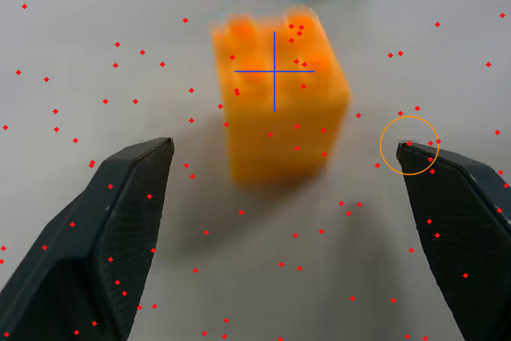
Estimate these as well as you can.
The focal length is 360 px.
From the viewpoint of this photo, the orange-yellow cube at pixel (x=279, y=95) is nine centimetres away.
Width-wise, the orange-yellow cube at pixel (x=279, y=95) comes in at three centimetres.
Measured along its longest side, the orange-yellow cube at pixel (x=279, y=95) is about five centimetres.
